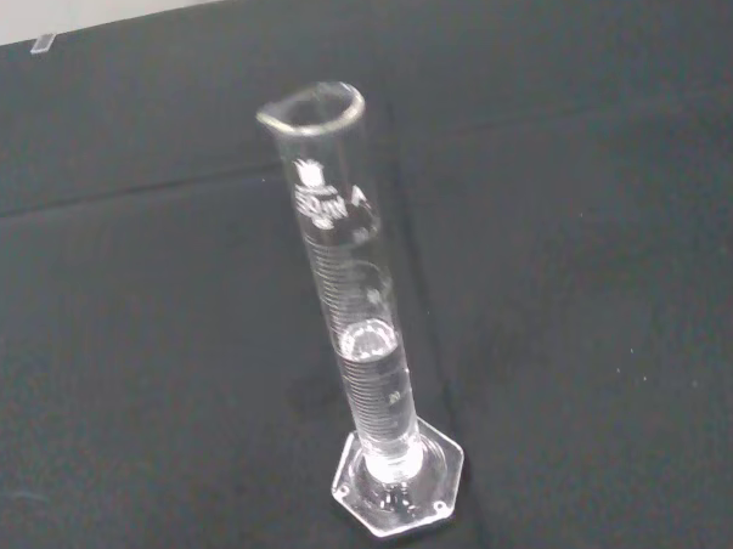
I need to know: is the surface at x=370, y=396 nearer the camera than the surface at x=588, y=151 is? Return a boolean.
True
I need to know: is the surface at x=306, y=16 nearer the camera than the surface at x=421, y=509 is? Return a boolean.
False
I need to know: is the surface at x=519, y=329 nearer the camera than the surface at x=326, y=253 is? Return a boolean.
False
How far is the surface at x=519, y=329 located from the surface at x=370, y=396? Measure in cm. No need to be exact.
Approx. 14 centimeters
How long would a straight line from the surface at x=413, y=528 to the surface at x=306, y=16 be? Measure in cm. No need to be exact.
Approx. 57 centimeters
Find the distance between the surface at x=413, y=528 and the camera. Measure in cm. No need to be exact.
Approx. 33 centimeters
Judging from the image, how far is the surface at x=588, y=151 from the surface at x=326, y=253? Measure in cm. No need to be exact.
Approx. 33 centimeters
